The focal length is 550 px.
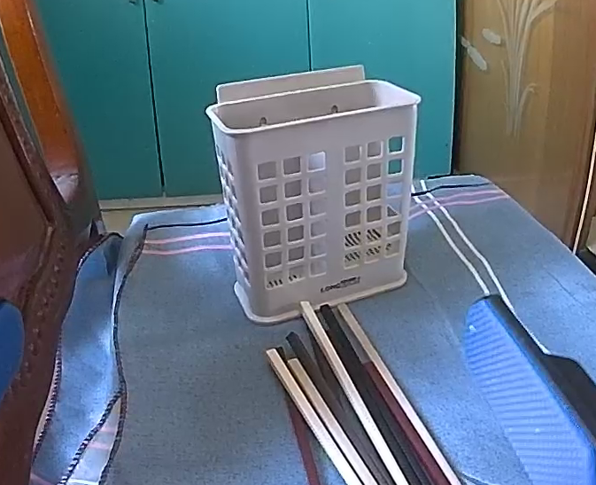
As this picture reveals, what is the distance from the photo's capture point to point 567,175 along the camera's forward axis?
993 mm

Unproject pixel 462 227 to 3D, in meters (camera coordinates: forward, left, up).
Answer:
(0.478, -0.149, 0.010)

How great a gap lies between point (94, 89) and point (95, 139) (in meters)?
0.139

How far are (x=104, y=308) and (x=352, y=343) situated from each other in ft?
0.617

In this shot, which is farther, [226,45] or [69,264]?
[226,45]

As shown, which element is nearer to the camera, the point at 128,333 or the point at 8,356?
the point at 8,356

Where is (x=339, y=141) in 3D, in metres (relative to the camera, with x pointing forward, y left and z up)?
(0.352, -0.028, 0.066)

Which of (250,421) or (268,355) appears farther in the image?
(268,355)

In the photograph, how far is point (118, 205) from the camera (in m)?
1.457

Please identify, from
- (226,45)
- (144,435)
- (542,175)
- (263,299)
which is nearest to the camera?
(144,435)

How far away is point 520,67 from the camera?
1111 millimetres

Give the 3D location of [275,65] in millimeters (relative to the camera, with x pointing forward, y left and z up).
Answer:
(1330, 53, 448)

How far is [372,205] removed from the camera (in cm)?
38.8

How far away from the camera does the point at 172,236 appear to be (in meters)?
0.485

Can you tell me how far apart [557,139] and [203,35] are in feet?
2.854

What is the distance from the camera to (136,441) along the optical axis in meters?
0.291

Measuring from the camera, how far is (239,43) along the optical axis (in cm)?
128.9

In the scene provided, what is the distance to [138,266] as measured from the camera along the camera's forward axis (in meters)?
0.444

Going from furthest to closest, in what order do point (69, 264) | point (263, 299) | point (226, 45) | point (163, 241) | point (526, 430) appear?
point (226, 45), point (163, 241), point (263, 299), point (69, 264), point (526, 430)

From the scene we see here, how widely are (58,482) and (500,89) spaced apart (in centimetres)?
124.8

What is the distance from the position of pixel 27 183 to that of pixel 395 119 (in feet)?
0.809

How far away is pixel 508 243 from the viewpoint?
0.450 meters

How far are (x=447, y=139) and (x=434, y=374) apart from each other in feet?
4.147
